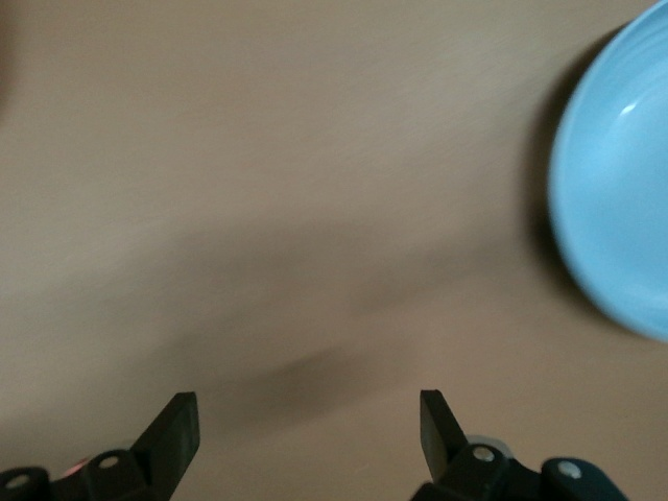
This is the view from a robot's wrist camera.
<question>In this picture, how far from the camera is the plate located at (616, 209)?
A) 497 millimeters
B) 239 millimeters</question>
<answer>B</answer>
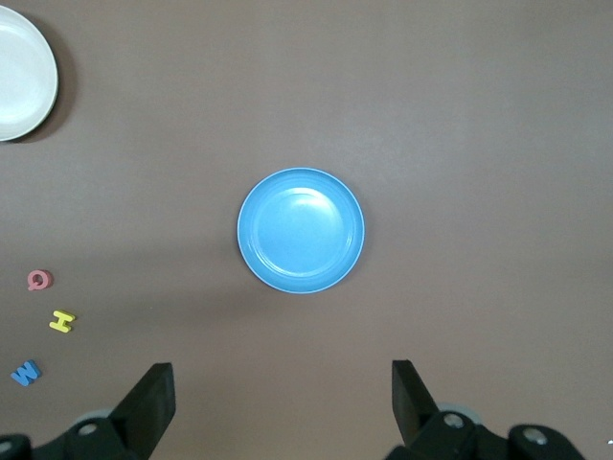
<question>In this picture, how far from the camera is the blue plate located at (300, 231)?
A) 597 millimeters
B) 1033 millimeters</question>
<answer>A</answer>
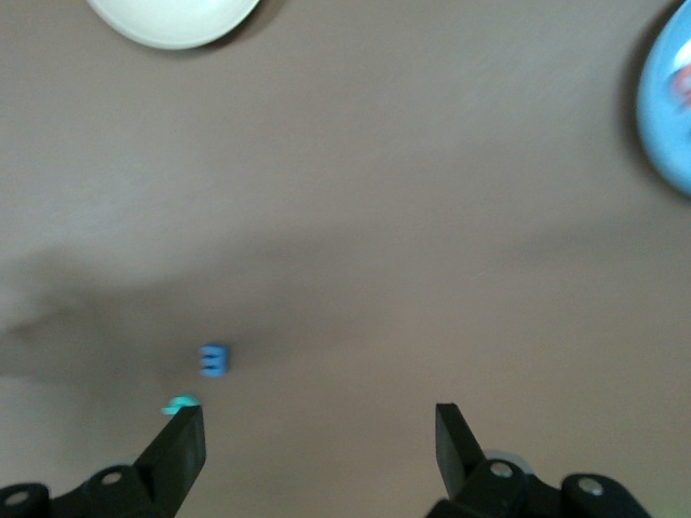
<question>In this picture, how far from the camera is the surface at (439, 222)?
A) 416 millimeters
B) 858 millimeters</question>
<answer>A</answer>
